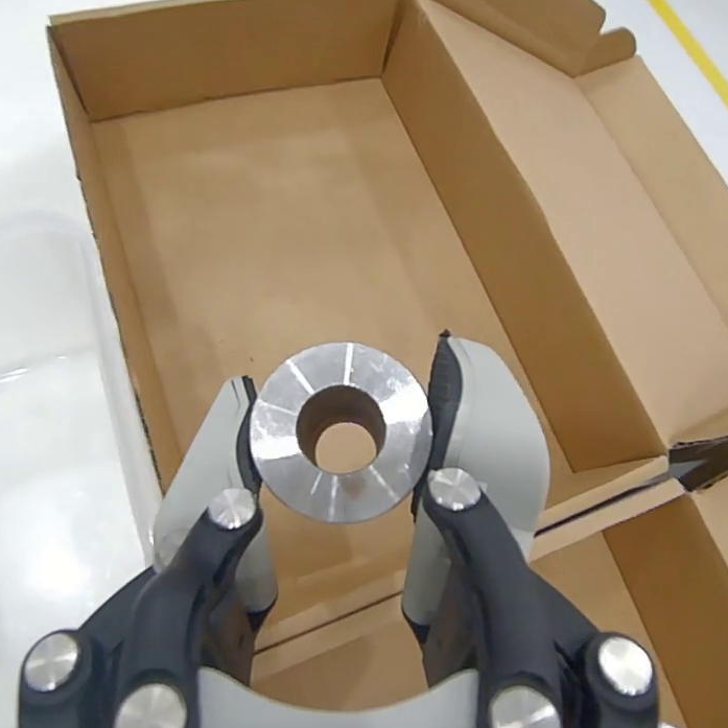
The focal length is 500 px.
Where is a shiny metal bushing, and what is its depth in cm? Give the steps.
Pixel: (325, 386)
Edges: (250, 432), (430, 432)
Size in the image = 430 - 250 = 180 px
Actual size ~ 3.8 cm
Distance from the camera = focal length * actual size / size in the image = 500 * 3.8 / 180 = 10.6 cm
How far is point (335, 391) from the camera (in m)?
0.110
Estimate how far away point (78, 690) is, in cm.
6.6
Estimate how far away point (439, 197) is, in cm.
32.6
